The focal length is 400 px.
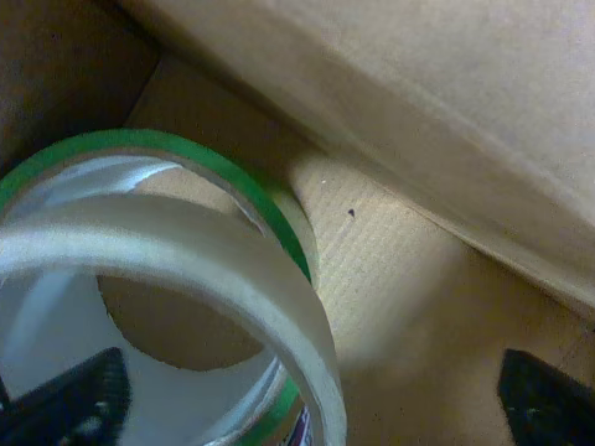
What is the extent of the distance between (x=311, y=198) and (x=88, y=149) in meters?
0.07

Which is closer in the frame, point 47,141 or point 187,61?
point 47,141

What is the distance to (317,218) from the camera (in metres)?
0.14

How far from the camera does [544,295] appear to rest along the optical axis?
14.2cm

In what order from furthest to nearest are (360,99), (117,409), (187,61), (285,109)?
(187,61) → (285,109) → (117,409) → (360,99)

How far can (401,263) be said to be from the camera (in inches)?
5.70

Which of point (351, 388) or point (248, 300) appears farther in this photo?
point (351, 388)

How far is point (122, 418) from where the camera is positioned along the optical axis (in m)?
0.09

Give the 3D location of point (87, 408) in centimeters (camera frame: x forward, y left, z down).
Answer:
(8.0, 4.1, 3.6)

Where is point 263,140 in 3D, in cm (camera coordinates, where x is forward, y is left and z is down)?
(14.4, 1.2, -2.9)

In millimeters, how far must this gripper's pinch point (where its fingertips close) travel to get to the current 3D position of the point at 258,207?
41

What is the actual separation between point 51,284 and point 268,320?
0.09 m

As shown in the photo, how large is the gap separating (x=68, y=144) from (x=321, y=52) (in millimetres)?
74

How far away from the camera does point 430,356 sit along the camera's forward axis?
14.8 centimetres

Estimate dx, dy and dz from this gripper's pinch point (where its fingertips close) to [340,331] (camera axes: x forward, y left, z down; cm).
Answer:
(5.4, -1.1, 0.6)

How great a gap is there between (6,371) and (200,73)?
0.344 ft

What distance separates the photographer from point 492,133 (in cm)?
4.4

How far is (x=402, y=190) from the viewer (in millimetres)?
120

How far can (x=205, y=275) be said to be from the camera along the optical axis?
0.06 meters

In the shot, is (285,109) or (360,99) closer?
(360,99)

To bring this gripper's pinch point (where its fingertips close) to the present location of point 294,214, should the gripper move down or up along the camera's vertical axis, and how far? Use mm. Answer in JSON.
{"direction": "up", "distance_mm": 37}

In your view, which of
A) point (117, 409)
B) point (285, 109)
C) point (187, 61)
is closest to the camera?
point (117, 409)

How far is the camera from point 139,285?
152 millimetres

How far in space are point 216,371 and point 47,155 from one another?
0.10 meters

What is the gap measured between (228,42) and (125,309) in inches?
4.53

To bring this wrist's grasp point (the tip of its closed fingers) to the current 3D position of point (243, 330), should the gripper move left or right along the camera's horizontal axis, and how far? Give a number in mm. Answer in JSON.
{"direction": "left", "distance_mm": 25}

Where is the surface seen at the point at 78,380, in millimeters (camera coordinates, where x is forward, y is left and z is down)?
(77, 41, 30)
